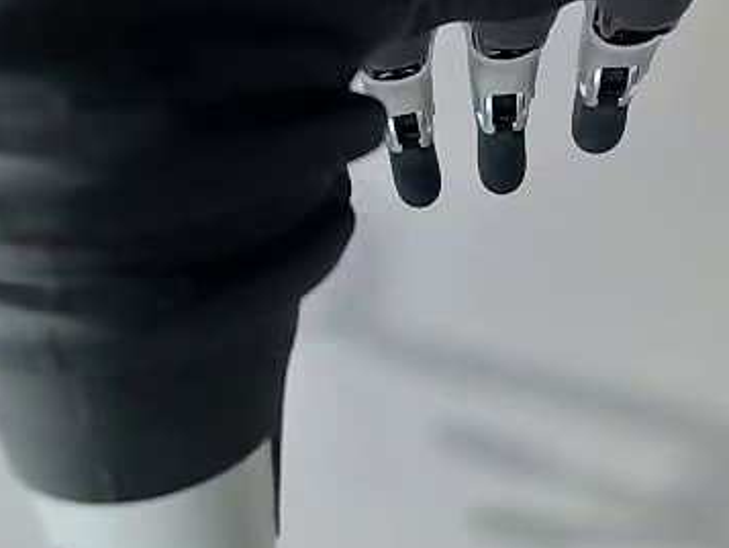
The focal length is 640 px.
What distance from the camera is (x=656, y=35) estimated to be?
0.12m

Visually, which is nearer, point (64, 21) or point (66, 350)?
point (64, 21)

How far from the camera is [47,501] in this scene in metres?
0.08

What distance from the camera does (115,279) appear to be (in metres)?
0.06

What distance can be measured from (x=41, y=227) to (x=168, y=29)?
2.0cm

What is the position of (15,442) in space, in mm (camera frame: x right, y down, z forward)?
(-39, 19, 78)

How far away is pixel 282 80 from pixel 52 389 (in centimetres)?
4.0

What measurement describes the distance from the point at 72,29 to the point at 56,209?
0.01 meters

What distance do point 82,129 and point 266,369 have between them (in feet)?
0.12

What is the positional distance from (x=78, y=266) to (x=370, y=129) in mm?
36

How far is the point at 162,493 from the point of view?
0.08m

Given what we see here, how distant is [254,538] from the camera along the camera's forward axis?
8.9cm

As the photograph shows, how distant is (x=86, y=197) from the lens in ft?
0.18

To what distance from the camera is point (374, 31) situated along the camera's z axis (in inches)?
2.74

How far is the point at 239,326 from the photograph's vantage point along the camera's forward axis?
0.221 feet

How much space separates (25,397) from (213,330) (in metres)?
0.02

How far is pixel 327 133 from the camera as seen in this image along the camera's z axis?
67 mm

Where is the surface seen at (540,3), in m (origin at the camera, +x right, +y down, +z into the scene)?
(0.025, -0.039, 0.090)

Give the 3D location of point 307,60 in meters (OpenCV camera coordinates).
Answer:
(-0.005, -0.020, 0.061)
